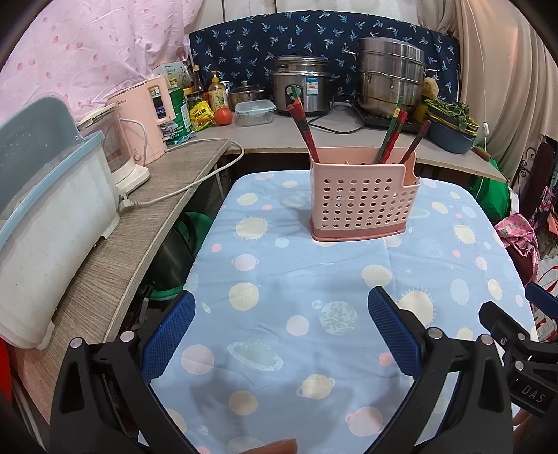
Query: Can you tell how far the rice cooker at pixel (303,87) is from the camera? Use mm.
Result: Around 685mm.
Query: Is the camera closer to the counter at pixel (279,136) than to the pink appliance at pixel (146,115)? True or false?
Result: false
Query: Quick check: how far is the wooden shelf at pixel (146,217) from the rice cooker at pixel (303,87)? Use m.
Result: Roughly 0.70m in a straight line.
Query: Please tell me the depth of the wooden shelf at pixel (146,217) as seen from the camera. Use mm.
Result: Roughly 344mm.
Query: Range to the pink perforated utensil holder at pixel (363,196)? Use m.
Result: Estimated at 0.30m.
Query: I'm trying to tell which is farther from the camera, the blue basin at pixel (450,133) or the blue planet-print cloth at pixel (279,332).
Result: I'd go with the blue basin.
